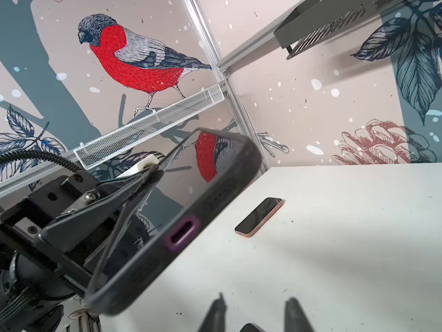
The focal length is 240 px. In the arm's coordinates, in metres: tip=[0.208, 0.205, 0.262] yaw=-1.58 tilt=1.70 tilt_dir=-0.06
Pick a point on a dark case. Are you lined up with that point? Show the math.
Dark case: pixel (221, 191)
Where the gripper would land if lowered straight down: (252, 309)
Error right in the image ≈ 0.010 m (as if seen from straight overhead; perspective puts the point's pixel left of the landing spot)
Error up in the image ≈ -0.003 m
Image right, in the arm's axes = (cos(yaw), sin(yaw)) = (cos(-1.58), sin(-1.58)) = (-0.009, -1.000)
Image up, in the arm's axes = (-sin(yaw), cos(yaw)) = (1.000, -0.009)
Move = error right · image right + error up · image up = 0.010 · (-0.009, -1.000) + (-0.003) · (1.000, -0.009) = (-0.003, -0.010) m
New position = tip + move = (0.208, 0.205) + (-0.003, -0.010) = (0.205, 0.195) m
Distance to move = √((-0.003)² + (-0.010)²) = 0.010 m
Lined up (within 0.02 m)? 0.010 < 0.02, so yes
